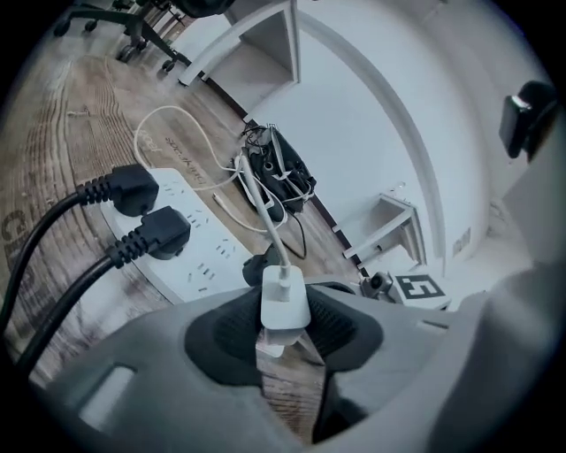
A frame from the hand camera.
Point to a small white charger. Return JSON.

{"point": [286, 299]}

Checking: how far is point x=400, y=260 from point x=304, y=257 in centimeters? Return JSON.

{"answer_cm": 229.2}

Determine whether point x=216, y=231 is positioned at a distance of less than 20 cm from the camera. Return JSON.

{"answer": true}

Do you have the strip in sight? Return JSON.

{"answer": true}

